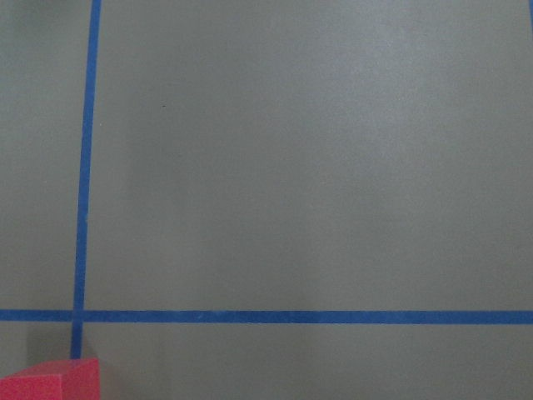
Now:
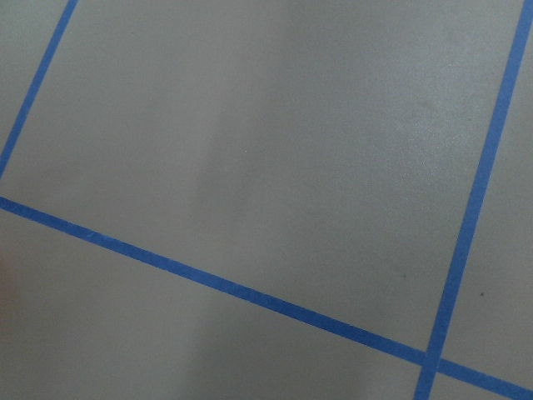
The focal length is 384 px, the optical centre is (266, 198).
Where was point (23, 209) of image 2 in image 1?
[121, 315]
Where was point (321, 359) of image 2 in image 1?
[477, 352]
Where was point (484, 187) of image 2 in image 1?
out of view
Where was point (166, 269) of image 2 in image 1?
[292, 321]
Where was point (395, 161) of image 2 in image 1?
[468, 142]
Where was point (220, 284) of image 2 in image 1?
[350, 317]
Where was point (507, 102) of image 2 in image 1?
out of view
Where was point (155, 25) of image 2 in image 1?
[183, 90]
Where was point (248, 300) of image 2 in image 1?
[384, 322]
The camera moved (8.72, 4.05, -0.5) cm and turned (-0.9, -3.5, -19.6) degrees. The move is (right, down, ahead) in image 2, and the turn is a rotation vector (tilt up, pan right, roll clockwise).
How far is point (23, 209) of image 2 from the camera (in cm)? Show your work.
In image 1: (121, 315)
Lens distortion: small
With the camera's turn undone = (121, 315) rotated by (0.9, 3.5, 19.6) degrees = (119, 256)
Shift in x = 119 - 23 = 96 px
Pixels from centre = 119 - 266 = -147 px
Depth = (focal length * move right - pixels from centre * move ahead) / shift = (384 * 8.72 - (-147) * (-0.5)) / 96 = (3348.48 - 73.5) / 96 = 3274.98 / 96 = 34.1 cm
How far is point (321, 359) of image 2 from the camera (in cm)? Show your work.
In image 1: (477, 352)
Lens distortion: small
With the camera's turn undone = (477, 352) rotated by (0.9, 3.5, 19.6) degrees = (441, 417)
Shift in x = 441 - 321 = 120 px
Pixels from centre = 441 - 266 = 175 px
Depth = (focal length * move right - pixels from centre * move ahead) / shift = (384 * 8.72 - 175 * (-0.5)) / 120 = (3348.48 - (-87.5)) / 120 = 3435.98 / 120 = 28.6 cm
